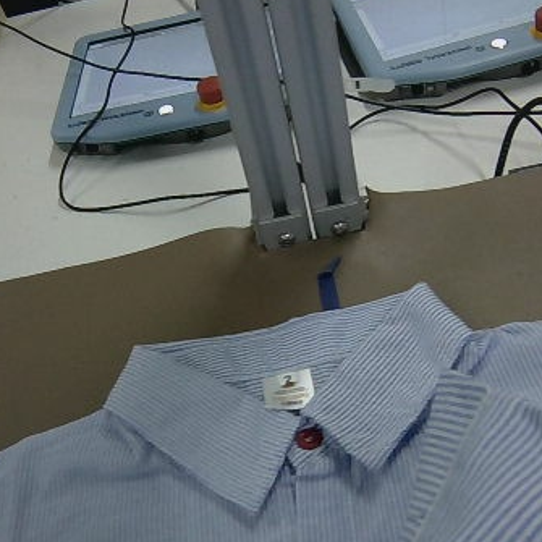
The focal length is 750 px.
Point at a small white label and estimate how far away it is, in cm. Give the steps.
Pixel: (285, 390)
Opposite edges: (264, 395), (312, 387)
Span in pixels = sqrt((312 - 264)**2 + (395 - 387)**2) = 49 px
Physical span ~ 2.5 cm
Distance from the camera = focal length * physical span / span in pixels = 750 * 2.5 / 49 = 38.3 cm
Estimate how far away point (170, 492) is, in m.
0.36
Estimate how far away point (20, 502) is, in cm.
36.8
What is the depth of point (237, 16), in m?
0.35
